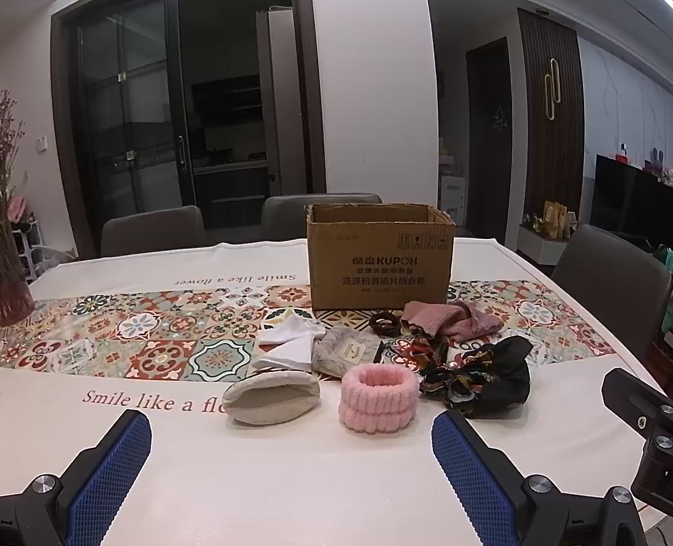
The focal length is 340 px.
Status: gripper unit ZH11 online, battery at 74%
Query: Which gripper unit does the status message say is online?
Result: The gripper unit online is ZH11.
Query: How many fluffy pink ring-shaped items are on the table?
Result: There is one fluffy pink ring-shaped item.
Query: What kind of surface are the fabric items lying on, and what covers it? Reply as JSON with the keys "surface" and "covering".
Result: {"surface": "table", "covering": "white tablecloth with a colourful patterned band"}
Query: the depth at the white cloth at [289, 345]? I need it in centimetres.
Result: 45.0 centimeters.
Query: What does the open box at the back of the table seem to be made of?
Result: It seems to be made of brown cardboard.
Query: does the pink cloth at [451, 319] sit further than 39 centimeters away from the lens
Return a boolean.
Result: True
